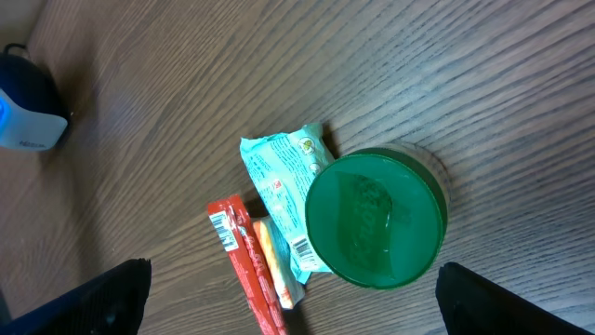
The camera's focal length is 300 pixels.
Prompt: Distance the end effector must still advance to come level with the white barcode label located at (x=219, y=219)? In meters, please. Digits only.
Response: 0.135

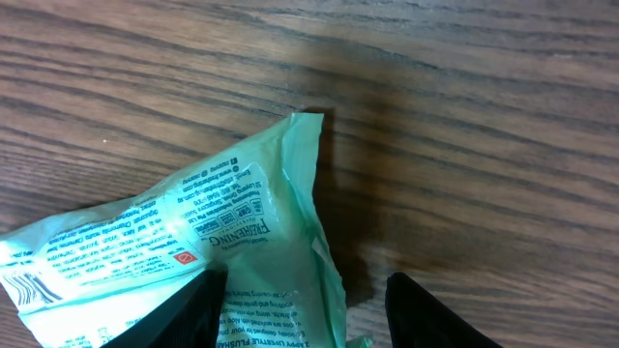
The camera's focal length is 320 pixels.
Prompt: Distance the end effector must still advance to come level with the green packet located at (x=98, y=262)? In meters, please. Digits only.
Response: 0.008

